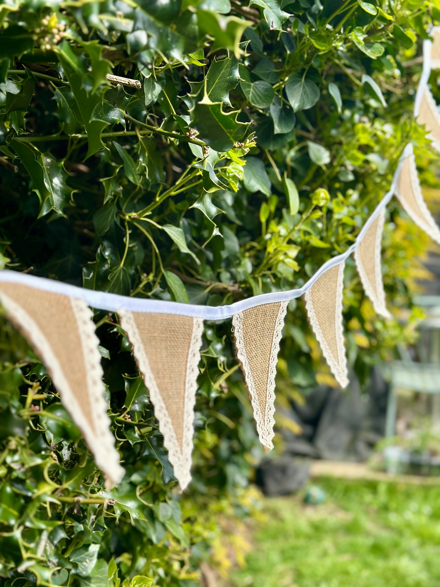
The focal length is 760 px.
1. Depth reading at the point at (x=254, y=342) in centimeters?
Close to 93.5cm.
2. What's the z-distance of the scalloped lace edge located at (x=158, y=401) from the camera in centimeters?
It's about 79.2cm away.
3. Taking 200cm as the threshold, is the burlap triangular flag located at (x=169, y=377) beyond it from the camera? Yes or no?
no
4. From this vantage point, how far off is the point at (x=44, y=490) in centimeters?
That's 76.2cm.
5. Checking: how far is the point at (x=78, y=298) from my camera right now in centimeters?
I'd estimate 72.8cm.
